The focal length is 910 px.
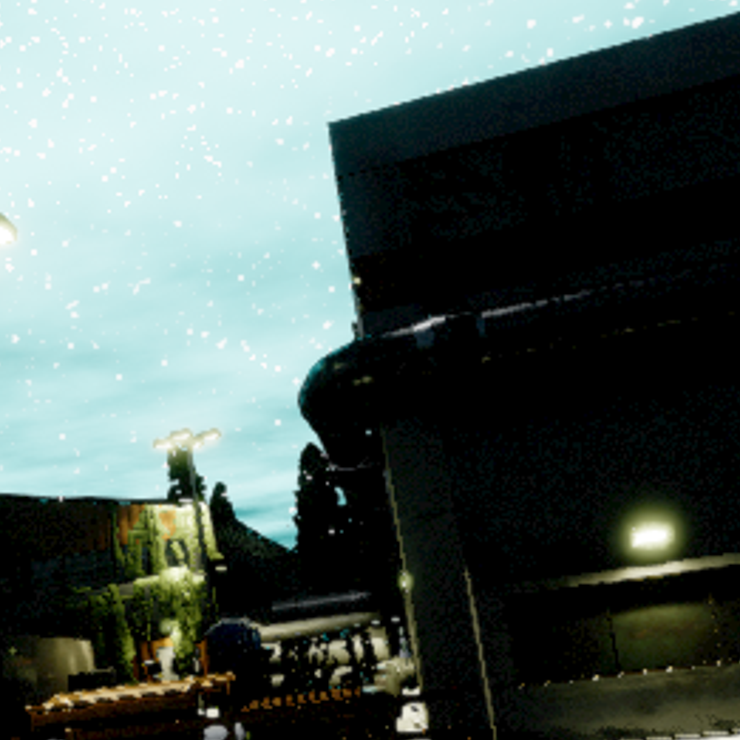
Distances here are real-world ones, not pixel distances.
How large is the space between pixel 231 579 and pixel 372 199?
23489 mm

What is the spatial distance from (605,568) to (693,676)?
6.78 feet

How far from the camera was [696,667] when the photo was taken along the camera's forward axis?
14912 mm

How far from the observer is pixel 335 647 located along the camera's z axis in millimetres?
29318

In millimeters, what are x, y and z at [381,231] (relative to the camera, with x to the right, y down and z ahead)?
(2, -2187, 16675)

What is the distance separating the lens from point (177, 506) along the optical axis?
109ft

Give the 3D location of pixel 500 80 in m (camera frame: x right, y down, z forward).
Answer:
(1.87, -4.53, 17.19)

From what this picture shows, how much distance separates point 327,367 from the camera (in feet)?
51.3

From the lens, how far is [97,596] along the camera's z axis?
32.1 m

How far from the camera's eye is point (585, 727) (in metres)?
14.7

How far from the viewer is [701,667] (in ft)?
48.9

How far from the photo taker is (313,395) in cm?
1602

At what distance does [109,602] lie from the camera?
32047 millimetres

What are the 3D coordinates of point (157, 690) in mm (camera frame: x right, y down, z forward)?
(-3430, 5234, 13838)
